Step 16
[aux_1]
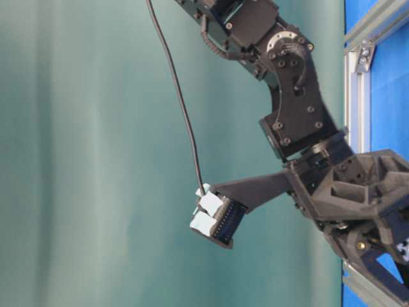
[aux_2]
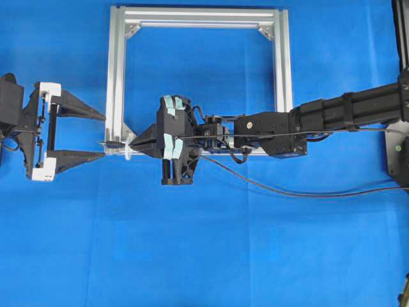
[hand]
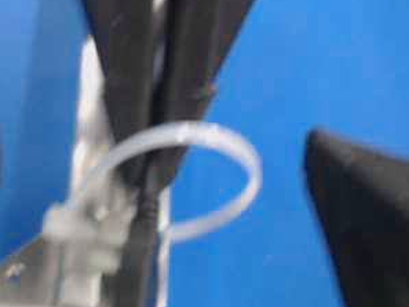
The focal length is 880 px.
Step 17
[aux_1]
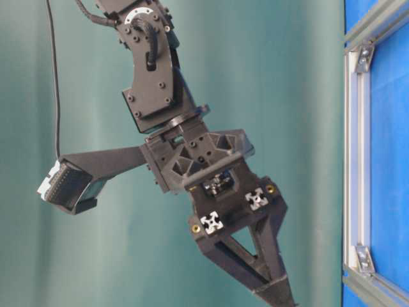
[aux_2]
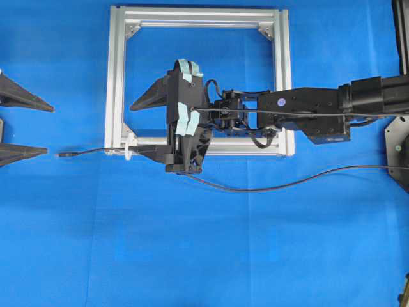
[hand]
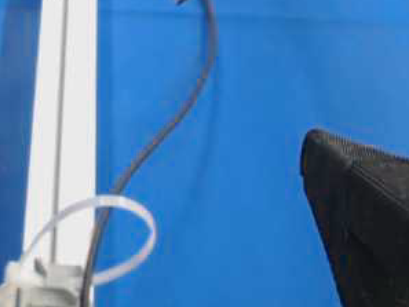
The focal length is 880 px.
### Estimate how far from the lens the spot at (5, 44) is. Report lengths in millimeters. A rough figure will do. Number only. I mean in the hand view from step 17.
485

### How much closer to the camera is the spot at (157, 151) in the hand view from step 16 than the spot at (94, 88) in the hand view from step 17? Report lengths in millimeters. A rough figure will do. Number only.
222

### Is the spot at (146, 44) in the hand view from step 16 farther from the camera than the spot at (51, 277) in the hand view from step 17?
no

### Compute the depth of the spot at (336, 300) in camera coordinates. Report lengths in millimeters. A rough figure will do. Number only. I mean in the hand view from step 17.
397

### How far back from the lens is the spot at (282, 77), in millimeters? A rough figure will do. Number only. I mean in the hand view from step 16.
336

